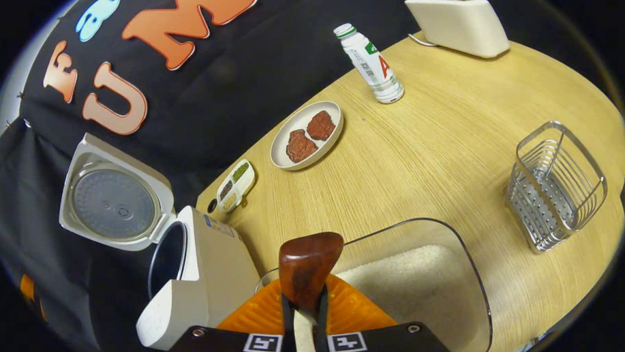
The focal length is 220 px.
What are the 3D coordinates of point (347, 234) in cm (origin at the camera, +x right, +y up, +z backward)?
(5.2, -9.7, -30.6)

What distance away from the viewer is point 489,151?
22.3cm

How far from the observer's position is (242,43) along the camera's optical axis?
0.511 m

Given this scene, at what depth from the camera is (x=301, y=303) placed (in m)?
0.102

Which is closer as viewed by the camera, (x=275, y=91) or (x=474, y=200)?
(x=474, y=200)

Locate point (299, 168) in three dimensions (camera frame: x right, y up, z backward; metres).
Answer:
(-0.027, 0.018, -0.451)

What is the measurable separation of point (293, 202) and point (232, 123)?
469 mm

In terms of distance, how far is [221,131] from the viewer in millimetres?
728

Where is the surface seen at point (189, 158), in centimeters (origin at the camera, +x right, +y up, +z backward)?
(-49.4, 8.1, -77.9)

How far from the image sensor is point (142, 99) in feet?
1.751

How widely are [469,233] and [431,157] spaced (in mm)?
138

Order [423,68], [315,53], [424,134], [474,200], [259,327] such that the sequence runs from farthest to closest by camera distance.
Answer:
[315,53] > [423,68] > [424,134] > [474,200] > [259,327]

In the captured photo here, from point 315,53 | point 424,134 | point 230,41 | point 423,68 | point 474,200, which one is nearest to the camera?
point 474,200

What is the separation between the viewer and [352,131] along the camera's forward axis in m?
0.434

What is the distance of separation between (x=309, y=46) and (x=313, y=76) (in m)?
0.121

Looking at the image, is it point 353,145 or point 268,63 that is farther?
point 268,63

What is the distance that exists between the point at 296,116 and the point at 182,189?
69.9 cm

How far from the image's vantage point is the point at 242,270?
0.982ft

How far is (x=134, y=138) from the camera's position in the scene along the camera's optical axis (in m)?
0.618

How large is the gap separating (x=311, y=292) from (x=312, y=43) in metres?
0.696

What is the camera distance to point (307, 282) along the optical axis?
0.314 feet

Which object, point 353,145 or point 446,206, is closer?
point 446,206

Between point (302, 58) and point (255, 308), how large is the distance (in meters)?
0.700
